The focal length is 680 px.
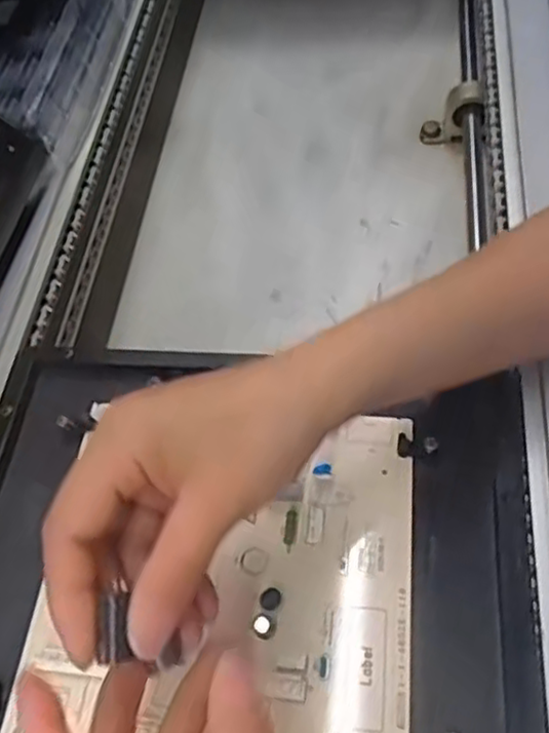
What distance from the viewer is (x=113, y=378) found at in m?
0.39

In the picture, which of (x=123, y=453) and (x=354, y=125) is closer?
(x=123, y=453)

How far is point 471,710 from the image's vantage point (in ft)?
0.97

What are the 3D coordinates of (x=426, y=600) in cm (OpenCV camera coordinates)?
(6.8, 10.4, 31.6)

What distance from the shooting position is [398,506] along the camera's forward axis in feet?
1.10

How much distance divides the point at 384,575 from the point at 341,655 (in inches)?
1.51

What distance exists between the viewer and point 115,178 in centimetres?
50.2

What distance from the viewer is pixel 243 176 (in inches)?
22.44

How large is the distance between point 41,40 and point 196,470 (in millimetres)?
391

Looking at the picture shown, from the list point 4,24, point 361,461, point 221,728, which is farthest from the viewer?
point 4,24

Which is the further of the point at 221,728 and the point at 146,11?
the point at 146,11

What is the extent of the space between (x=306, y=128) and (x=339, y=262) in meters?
0.15

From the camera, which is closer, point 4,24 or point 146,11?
point 4,24

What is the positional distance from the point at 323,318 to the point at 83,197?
19.3 centimetres

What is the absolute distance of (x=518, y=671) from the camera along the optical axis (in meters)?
0.30

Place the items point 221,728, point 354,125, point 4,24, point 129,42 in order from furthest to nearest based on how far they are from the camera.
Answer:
1. point 354,125
2. point 129,42
3. point 4,24
4. point 221,728

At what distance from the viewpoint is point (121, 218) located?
538 millimetres

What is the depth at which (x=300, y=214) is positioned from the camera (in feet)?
1.82

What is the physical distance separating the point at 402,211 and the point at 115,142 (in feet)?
0.76

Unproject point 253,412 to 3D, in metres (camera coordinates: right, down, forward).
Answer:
(-0.007, 0.016, 0.252)

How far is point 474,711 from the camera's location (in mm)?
296

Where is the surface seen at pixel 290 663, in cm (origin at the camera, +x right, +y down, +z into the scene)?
(0.7, 12.7, 31.0)

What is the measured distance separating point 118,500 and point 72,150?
0.31 metres
